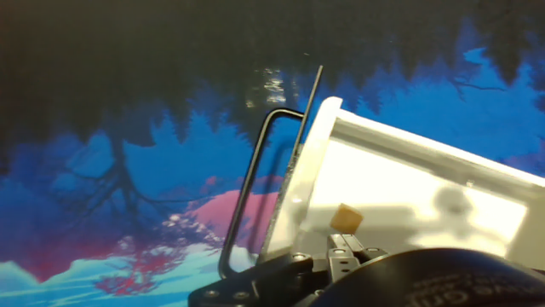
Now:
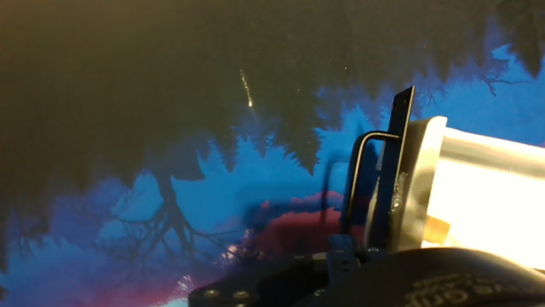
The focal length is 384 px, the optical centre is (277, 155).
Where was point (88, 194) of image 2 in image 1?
[47, 145]
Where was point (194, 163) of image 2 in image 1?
[147, 129]
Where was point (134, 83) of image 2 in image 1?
[101, 46]
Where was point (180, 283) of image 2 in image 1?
[121, 242]
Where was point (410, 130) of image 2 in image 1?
[311, 109]
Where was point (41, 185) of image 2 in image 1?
[7, 131]
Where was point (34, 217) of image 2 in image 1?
out of view
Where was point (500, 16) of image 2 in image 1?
[478, 18]
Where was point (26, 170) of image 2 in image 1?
out of view
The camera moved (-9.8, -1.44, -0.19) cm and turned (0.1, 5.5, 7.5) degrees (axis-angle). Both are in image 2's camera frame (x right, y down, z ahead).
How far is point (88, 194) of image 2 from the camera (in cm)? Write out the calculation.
Match in image 1: (47, 145)
Lens distortion: small
Corrected for the turn = (47, 145) rotated by (-0.1, -5.5, -7.5) degrees = (-5, 180)
Disparity in x = -5 - 88 = -93 px
Pixels from centre = -5 - 277 = -282 px
Depth = (focal length * move right - pixels from centre * move ahead) / disparity = (384 * (-9.8) - (-282) * (-0.19)) / (-93) = (-3763.2 - 53.58) / (-93) = -3816.78 / (-93) = 41.0 cm
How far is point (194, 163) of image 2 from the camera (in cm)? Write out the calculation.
Match in image 1: (147, 129)
Lens distortion: small
Corrected for the turn = (147, 129) rotated by (-0.1, -5.5, -7.5) degrees = (102, 149)
Disparity in x = 102 - 194 = -92 px
Pixels from centre = 102 - 277 = -175 px
Depth = (focal length * move right - pixels from centre * move ahead) / disparity = (384 * (-9.8) - (-175) * (-0.19)) / (-92) = (-3763.2 - 33.25) / (-92) = -3796.45 / (-92) = 41.3 cm
